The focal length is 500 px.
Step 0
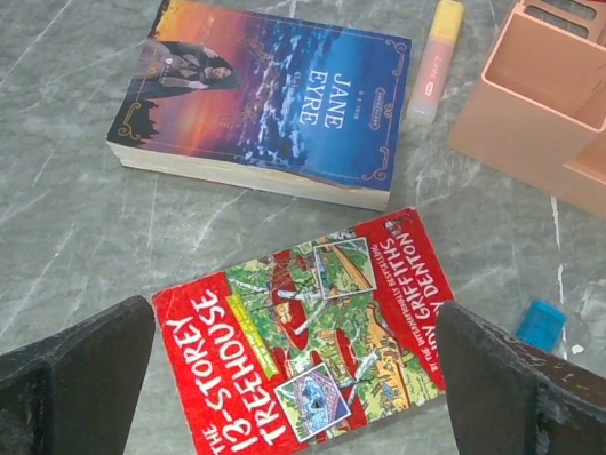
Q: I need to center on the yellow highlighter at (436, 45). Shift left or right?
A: right
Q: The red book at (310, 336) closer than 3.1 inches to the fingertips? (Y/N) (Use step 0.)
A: N
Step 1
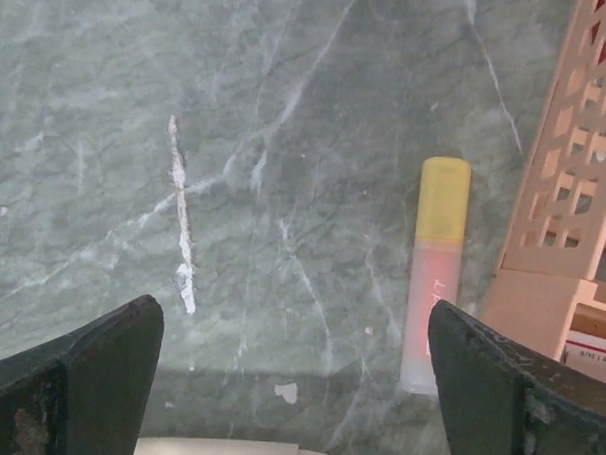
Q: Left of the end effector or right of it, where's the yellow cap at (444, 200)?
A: right
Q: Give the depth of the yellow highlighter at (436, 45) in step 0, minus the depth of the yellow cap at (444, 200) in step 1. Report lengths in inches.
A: 6.7 inches
